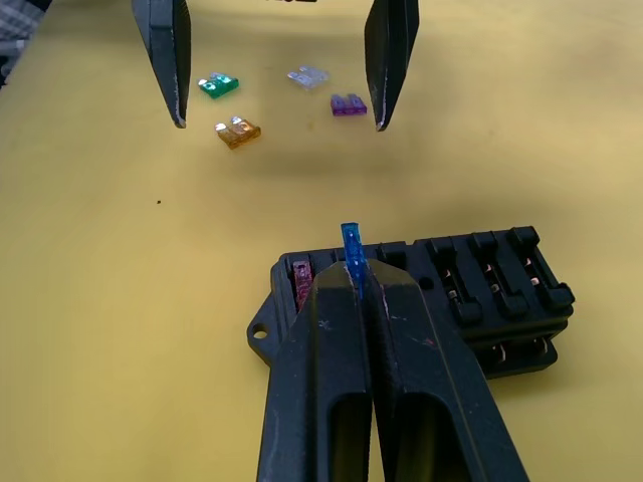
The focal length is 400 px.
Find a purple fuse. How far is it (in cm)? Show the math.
Location: (343, 105)
Edges: (331, 105), (365, 105)
Apparent size = 365 − 331 = 34 px
Real size ≈ 1.9 cm
Depth = focal length × real size / apparent size = 400 × 1.9 / 34 = 22.4 cm
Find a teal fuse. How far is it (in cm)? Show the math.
Location: (219, 84)
Edges: (204, 91), (231, 77)
Apparent size = √((231 − 204)² + (91 − 77)²) = 30 px
Real size ≈ 1.7 cm
Depth = focal length × real size / apparent size = 400 × 1.7 / 30 = 22.7 cm
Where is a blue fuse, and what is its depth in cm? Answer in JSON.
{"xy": [356, 261], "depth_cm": 9.6}
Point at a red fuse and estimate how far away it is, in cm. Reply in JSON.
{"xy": [302, 270], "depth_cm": 13.4}
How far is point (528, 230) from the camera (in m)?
0.139
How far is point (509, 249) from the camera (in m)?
0.141
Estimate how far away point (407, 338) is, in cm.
6.5
